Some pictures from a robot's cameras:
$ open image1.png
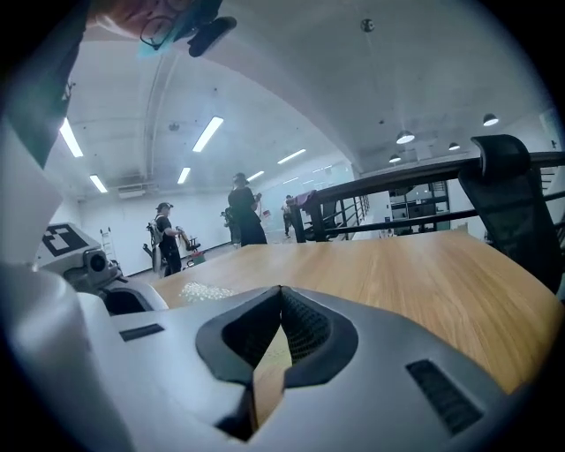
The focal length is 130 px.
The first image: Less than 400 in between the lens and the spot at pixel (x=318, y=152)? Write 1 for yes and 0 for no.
1
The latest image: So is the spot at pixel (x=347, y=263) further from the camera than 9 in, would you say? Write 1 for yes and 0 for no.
1
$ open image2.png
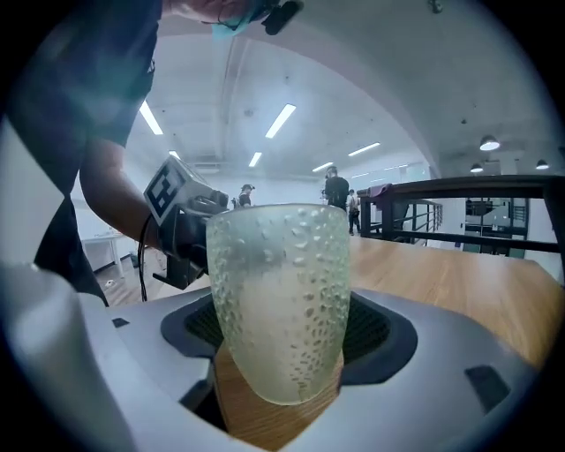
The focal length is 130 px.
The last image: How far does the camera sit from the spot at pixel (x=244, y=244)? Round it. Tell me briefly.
2 in, roughly.
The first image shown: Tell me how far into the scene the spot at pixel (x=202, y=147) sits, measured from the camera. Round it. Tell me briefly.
It's about 102 in away.
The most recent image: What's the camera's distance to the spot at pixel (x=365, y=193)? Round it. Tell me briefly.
Around 28 in.
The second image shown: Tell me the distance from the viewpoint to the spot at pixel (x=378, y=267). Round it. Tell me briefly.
It's about 12 in away.
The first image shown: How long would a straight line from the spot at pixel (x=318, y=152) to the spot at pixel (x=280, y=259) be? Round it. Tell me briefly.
Around 206 in.
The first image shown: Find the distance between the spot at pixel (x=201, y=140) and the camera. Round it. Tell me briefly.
I'd say 92 in.
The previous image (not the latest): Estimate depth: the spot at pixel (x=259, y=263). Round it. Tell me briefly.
Maybe 22 in.
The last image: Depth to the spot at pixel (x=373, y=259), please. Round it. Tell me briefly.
About 14 in from the camera.
